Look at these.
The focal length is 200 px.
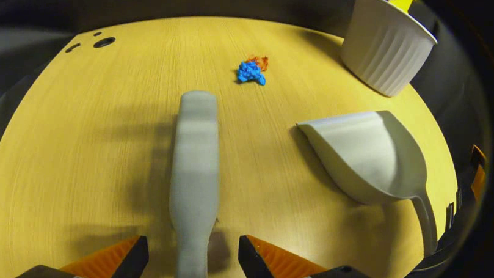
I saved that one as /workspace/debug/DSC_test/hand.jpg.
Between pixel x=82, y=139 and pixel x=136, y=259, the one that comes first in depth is pixel x=136, y=259.
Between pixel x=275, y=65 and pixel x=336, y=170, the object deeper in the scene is pixel x=275, y=65.
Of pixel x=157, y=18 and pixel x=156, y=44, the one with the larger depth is pixel x=157, y=18.
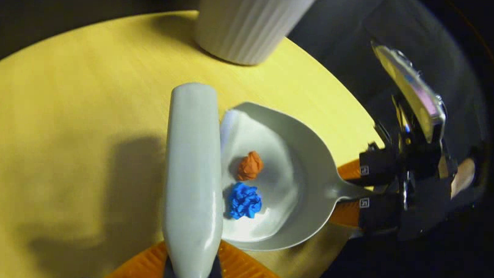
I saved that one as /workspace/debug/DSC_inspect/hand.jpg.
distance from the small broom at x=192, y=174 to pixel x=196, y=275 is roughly 7.0 centimeters
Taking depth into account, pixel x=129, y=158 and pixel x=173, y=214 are 13.3 centimeters apart.
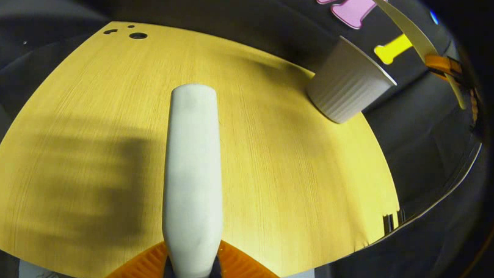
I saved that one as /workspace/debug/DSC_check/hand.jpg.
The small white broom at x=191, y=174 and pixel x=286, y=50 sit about 77.8 centimeters from each other.
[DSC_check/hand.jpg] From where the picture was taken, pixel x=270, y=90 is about 53.6 centimeters away.
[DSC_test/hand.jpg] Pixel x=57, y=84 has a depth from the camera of 20.8 centimeters.
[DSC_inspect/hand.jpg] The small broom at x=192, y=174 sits 10.9 centimeters from the camera.
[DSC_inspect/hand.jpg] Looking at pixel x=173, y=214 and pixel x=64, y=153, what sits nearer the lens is pixel x=173, y=214.
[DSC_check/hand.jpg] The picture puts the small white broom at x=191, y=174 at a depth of 10.8 centimeters.
